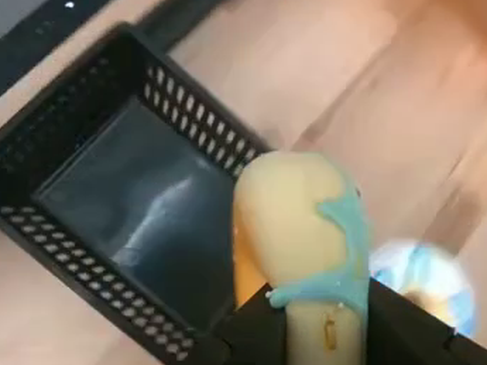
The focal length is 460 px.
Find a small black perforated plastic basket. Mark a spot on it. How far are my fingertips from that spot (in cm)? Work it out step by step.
Where the fingertips would meet: pixel (323, 293), depth ≈ 11.0 cm
Small black perforated plastic basket: pixel (100, 177), depth ≈ 25.8 cm
Ahead = object depth − fingertip depth = 25.8 − 11.0 = 14.8 cm
Right of the fingertips ≈ -11.2 cm
Down from the fingertips ≈ -3.9 cm
Straight-line distance = √(ahead² + right² + down²) = √(14.8² + (-11.2)² + (-3.9)²) = 19.0 cm
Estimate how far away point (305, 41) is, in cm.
30.2
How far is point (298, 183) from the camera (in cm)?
9.8
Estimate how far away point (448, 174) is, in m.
0.314
